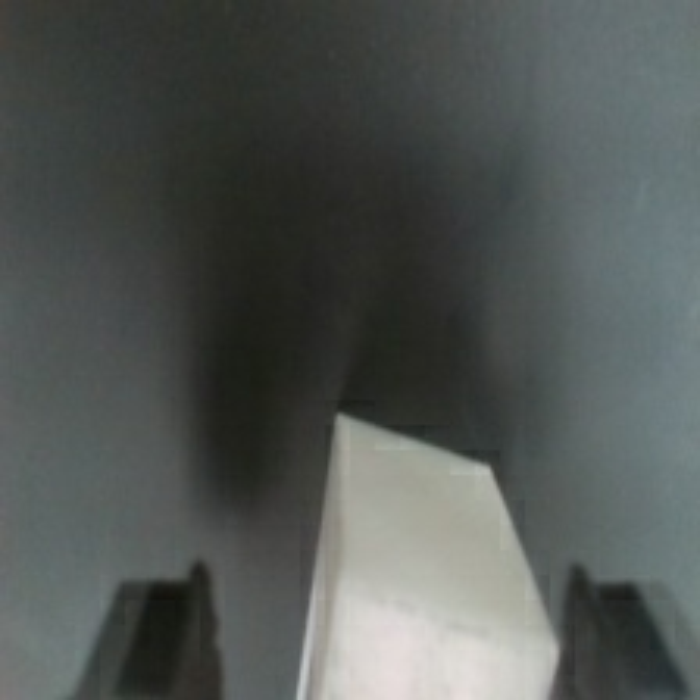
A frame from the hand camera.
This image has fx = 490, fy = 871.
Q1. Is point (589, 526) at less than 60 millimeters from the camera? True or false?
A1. false

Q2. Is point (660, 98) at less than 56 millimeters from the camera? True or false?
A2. false

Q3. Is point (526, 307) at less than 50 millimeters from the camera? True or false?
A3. false

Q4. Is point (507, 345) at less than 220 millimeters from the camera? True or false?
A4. true

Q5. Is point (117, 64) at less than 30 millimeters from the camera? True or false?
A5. false

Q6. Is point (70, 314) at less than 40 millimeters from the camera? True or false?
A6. false

